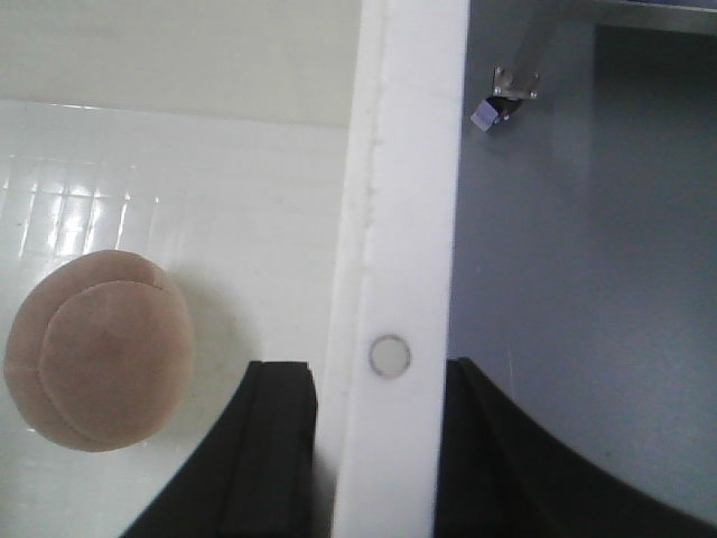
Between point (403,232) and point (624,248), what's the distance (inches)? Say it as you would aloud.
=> Forty-seven inches.
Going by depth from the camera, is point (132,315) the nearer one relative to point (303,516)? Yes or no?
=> No.
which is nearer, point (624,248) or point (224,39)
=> Point (224,39).
